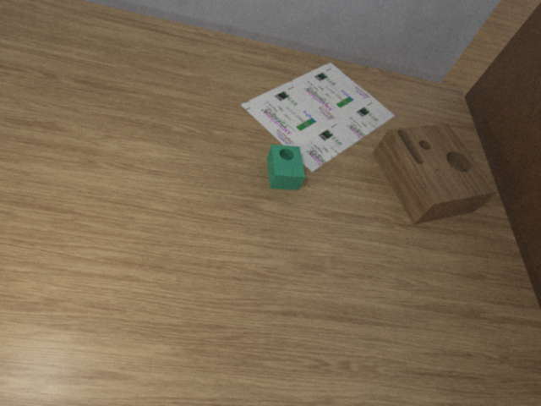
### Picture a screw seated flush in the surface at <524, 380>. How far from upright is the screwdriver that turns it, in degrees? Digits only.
0

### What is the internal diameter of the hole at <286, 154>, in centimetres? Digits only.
2.7

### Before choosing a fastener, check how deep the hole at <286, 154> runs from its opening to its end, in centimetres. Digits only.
2.1

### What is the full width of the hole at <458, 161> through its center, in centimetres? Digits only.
5.1

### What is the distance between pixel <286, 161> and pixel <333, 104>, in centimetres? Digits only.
25.7

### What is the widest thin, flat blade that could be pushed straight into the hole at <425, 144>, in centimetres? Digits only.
2.4

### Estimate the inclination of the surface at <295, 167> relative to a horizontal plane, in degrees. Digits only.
0

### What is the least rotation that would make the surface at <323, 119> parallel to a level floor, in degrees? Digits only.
0

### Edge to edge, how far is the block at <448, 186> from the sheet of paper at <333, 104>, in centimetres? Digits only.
4.1

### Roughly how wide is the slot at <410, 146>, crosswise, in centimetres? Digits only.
1.9

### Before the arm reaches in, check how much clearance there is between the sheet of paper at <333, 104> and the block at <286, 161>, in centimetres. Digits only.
0.9

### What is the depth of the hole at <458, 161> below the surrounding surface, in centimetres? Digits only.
2.7

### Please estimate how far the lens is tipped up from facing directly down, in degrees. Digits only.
36

